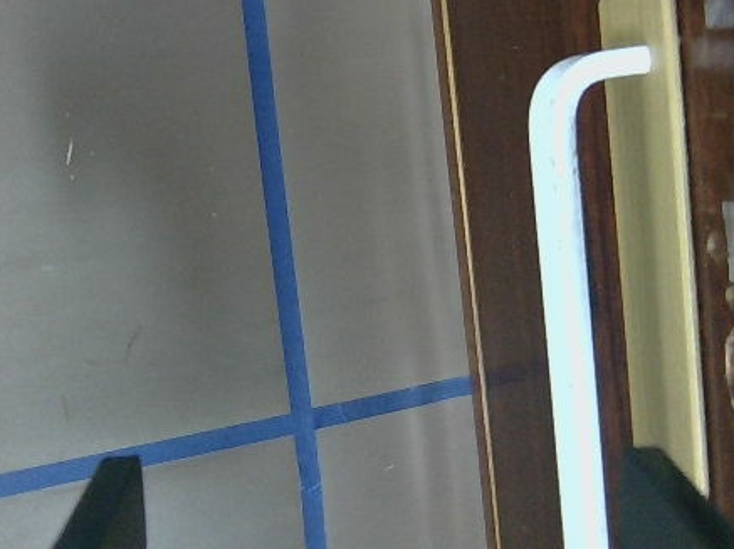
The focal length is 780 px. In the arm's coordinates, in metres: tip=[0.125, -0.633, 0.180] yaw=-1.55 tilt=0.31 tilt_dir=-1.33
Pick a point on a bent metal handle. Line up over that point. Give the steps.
Bent metal handle: pixel (555, 101)
Spot straight below the gripper: (215, 303)
Error right in the picture ≈ 0.066 m
Error up in the picture ≈ 0.078 m
Picture right, in the arm's axes = (cos(yaw), sin(yaw)) = (cos(-1.55), sin(-1.55)) = (0.021, -1.000)
Picture up, in the arm's axes = (-sin(yaw), cos(yaw)) = (1.000, 0.021)
Move = error right · picture right + error up · picture up = 0.066 · (0.021, -1.000) + 0.078 · (1.000, 0.021) = (0.079, -0.064) m
Goal = tip + move = (0.125, -0.633) + (0.079, -0.064) = (0.204, -0.697) m
Distance to move = √(0.079² + (-0.064)²) = 0.102 m
Lined up before the move (within 0.02 m)? 0.102 ≥ 0.02, so no
